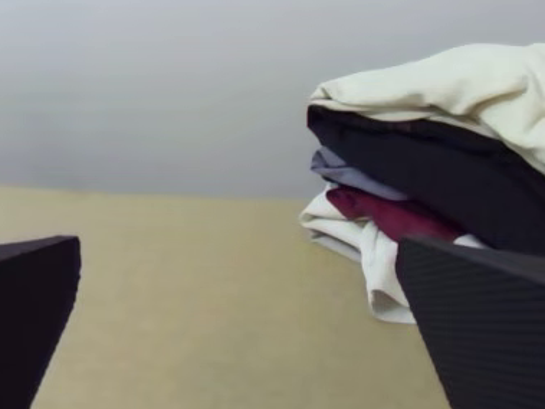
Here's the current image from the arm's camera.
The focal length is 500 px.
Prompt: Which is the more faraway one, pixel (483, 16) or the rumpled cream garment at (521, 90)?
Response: Pixel (483, 16) lies farther out.

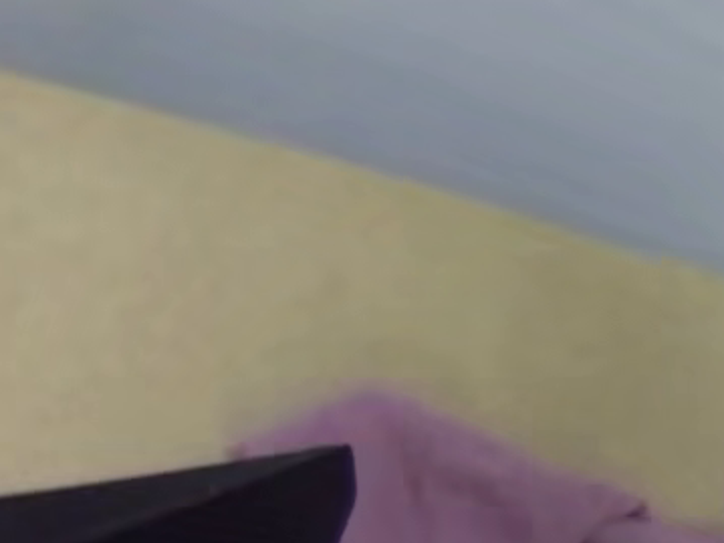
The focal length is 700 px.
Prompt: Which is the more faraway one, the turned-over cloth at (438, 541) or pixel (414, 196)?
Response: Pixel (414, 196) lies farther out.

